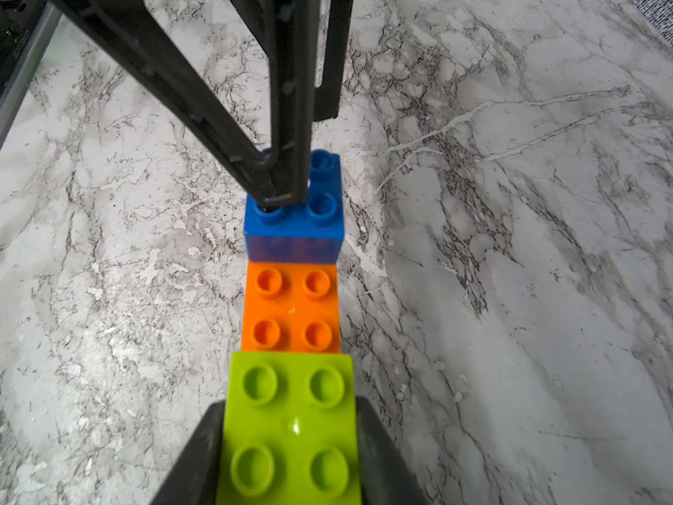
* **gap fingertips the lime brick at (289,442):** 1.4cm
